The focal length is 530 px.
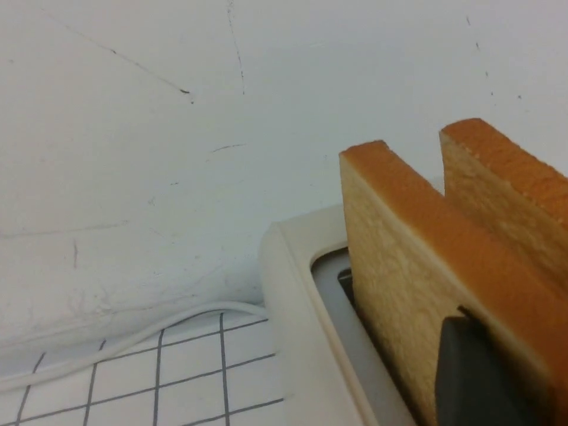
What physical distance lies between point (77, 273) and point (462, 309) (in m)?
0.369

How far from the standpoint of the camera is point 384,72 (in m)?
0.378

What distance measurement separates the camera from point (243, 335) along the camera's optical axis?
1.418ft

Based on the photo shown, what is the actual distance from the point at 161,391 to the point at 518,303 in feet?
1.101

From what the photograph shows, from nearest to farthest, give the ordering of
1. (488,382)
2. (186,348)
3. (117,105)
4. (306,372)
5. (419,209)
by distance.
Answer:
(488,382) < (419,209) < (306,372) < (117,105) < (186,348)

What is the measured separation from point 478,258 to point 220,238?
322mm

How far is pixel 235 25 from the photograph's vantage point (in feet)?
1.151

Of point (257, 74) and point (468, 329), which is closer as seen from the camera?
point (468, 329)

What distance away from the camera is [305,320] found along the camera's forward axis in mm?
193

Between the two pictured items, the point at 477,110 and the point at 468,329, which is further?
the point at 477,110

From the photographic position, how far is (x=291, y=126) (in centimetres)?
39.0

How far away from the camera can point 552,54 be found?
0.387 metres

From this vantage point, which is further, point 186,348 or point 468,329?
point 186,348

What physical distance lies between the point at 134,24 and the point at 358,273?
233 millimetres

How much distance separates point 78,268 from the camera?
0.428m

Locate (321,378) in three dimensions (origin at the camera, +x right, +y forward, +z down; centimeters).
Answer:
(1.2, 16.9, 5.3)

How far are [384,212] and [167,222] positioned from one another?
28.7 cm

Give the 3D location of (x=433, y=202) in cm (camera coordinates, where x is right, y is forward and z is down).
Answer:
(4.2, 14.9, -0.3)

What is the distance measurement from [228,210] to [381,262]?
0.260 metres

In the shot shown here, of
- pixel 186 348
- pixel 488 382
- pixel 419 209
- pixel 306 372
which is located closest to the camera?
pixel 488 382

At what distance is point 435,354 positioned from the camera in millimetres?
145

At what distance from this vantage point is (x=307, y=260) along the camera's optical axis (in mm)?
225

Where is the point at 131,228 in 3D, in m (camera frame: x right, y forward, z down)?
(-0.116, 0.416, 0.012)
